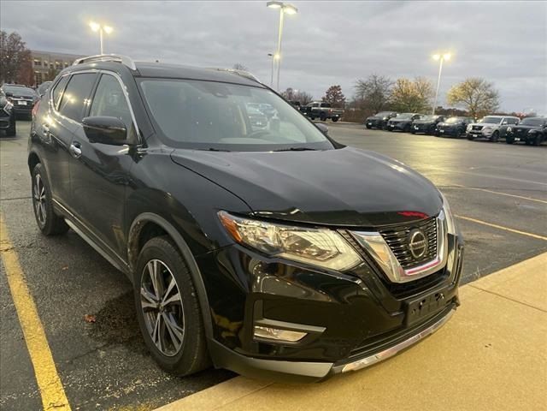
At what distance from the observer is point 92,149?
136 inches

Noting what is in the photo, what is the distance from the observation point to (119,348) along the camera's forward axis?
9.55ft

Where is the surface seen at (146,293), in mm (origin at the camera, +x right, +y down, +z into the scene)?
(-791, 546, 2768)

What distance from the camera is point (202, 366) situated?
245 cm

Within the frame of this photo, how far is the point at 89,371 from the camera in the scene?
8.70 feet

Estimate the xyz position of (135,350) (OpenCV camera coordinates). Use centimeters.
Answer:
(-90, 95, 290)

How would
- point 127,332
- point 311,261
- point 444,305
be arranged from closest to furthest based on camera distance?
point 311,261
point 444,305
point 127,332

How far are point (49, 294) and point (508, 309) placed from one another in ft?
12.2

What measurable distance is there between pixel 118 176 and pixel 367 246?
179 centimetres

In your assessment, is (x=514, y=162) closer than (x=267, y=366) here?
No

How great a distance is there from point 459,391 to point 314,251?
1.28 meters

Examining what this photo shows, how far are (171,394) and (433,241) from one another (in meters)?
1.70

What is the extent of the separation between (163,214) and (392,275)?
1.29 metres

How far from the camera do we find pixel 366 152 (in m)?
3.58

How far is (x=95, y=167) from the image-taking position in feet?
11.1

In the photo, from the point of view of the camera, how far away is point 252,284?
208 cm

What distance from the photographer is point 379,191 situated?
2527mm

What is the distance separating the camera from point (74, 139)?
3842mm

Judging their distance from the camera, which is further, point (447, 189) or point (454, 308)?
point (447, 189)

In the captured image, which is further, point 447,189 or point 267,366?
point 447,189

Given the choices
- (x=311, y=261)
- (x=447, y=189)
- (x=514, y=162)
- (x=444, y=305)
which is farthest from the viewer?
(x=514, y=162)

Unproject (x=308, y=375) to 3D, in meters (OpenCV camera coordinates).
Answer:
(0.17, 0.82, 2.14)

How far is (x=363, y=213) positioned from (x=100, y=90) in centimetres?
266
